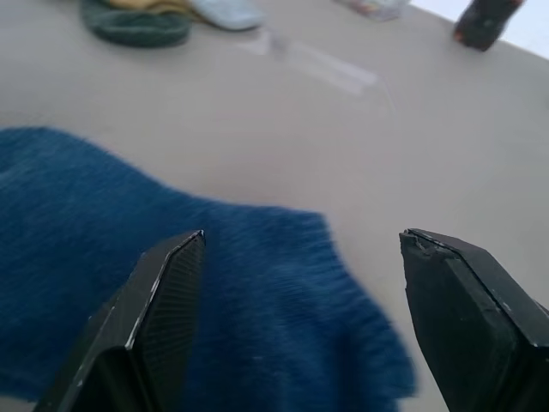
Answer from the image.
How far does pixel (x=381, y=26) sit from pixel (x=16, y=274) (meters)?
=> About 0.492 m apart.
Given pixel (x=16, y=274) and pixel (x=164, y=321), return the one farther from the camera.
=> Pixel (x=16, y=274) is further.
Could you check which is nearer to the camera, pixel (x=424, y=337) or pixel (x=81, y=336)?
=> Pixel (x=81, y=336) is closest.
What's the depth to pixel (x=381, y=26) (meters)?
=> Around 0.451 m.
